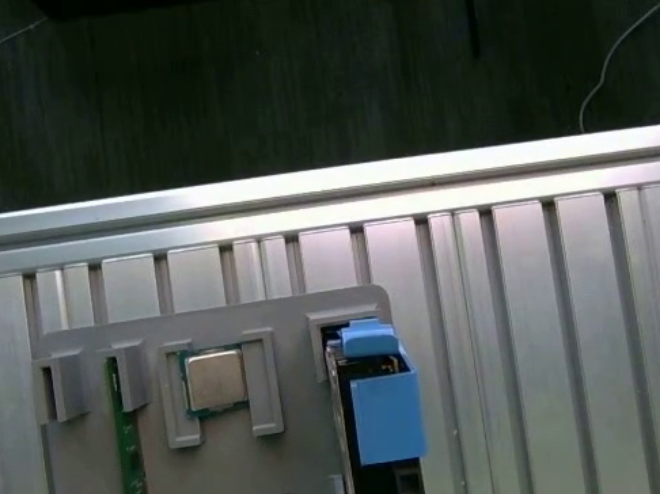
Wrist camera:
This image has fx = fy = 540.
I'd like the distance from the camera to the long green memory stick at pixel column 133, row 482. 29.2 cm.
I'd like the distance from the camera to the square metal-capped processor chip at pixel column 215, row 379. 30.2 cm.
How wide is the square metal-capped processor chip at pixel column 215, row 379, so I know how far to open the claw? 3.1 cm.
